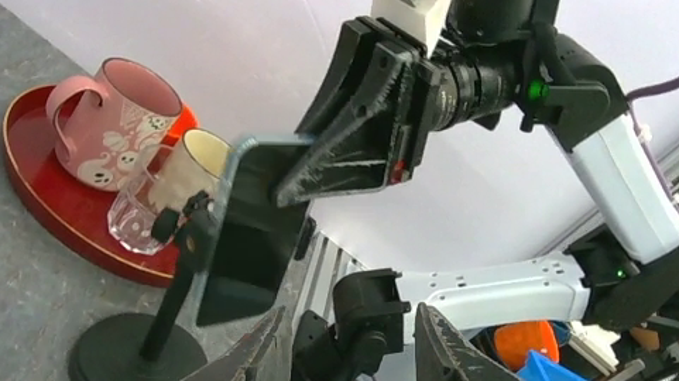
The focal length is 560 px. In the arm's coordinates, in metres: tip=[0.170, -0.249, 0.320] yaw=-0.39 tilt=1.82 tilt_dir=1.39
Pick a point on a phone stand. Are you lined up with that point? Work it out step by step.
Phone stand: pixel (129, 356)
Going straight down, the gripper lands: below the image
Error right in the image ≈ -0.008 m
Error up in the image ≈ 0.226 m
Image right, in the arm's axes = (cos(yaw), sin(yaw)) = (cos(-0.39), sin(-0.39)) = (0.925, -0.380)
Image up, in the arm's axes = (-sin(yaw), cos(yaw)) = (0.380, 0.925)
Move = error right * image right + error up * image up = -0.008 * (0.925, -0.380) + 0.226 * (0.380, 0.925) = (0.078, 0.212) m
Goal = tip + move = (0.170, -0.249) + (0.078, 0.212) = (0.248, -0.037) m
Distance to move = sqrt(0.078^2 + 0.212^2) = 0.226 m
Lined up (within 0.02 m)? 0.226 >= 0.02, so no
